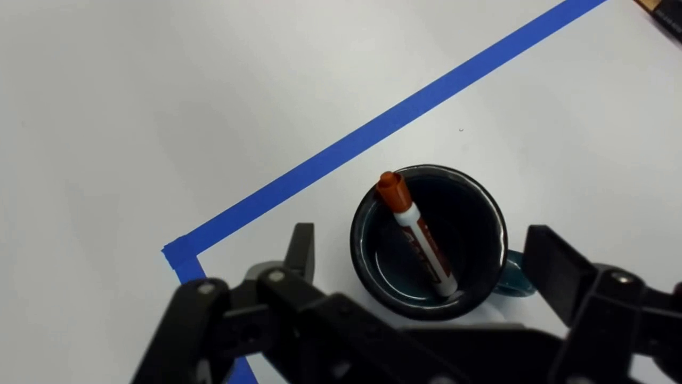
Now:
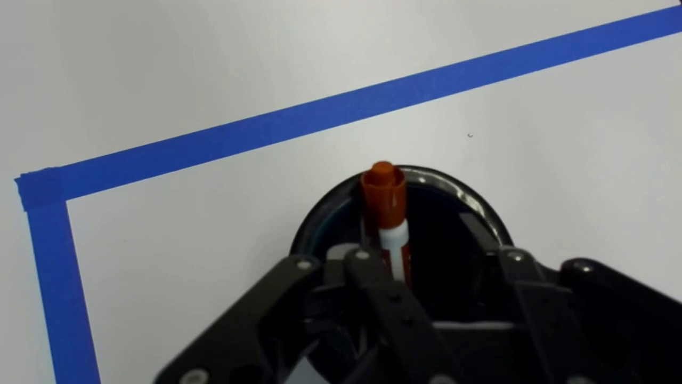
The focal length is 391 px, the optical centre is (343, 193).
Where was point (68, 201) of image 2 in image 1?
[198, 255]
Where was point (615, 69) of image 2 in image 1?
[566, 42]
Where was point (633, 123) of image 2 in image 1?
[593, 79]
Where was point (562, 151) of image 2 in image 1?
[541, 118]
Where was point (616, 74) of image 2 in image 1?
[568, 46]
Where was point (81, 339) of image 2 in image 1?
hidden
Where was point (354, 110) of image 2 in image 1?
[373, 135]
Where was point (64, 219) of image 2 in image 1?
[199, 268]
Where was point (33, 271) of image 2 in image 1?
hidden
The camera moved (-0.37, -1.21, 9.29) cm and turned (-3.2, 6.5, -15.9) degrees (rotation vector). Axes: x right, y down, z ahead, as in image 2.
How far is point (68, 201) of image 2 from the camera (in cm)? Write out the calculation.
Same point in image 1: (198, 255)
Lens distortion: small
Corrected for the turn = (198, 255) rotated by (3.2, -6.5, 15.9) degrees = (137, 185)
Disparity in x = 137 - 68 = 69 px
Pixels from centre = 137 - 343 = -206 px
Depth = (focal length * move right - pixels from centre * move ahead) / disparity = (391 * (-0.37) - (-206) * 9.29) / 69 = (-144.67 - (-1913.74)) / 69 = 1769.07 / 69 = 25.6 cm
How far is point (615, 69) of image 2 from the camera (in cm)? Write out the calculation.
Same point in image 1: (566, 42)
Lens distortion: small
Corrected for the turn = (566, 42) rotated by (3.2, -6.5, 15.9) degrees = (548, 85)
Disparity in x = 548 - 615 = -67 px
Pixels from centre = 548 - 343 = 205 px
Depth = (focal length * move right - pixels from centre * move ahead) / disparity = (391 * (-0.37) - 205 * 9.29) / (-67) = (-144.67 - 1904.45) / (-67) = -2049.12 / (-67) = 30.6 cm
